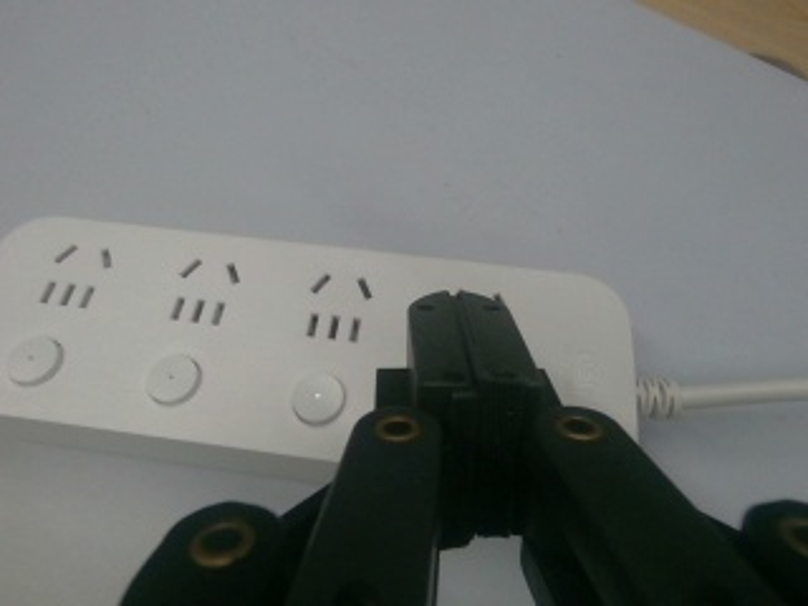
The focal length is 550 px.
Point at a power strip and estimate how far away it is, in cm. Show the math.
Pixel: (155, 342)
Endpoints: (275, 473), (300, 247)
Span in the image = √((300 - 275)² + (473 - 247)²) = 227 px
Actual span ≈ 6.9 cm
Distance = focal length · actual span / span in the image = 550 · 6.9 / 227 = 16.7 cm
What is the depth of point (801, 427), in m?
0.182
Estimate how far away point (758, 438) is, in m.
0.180
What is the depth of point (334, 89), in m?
0.257
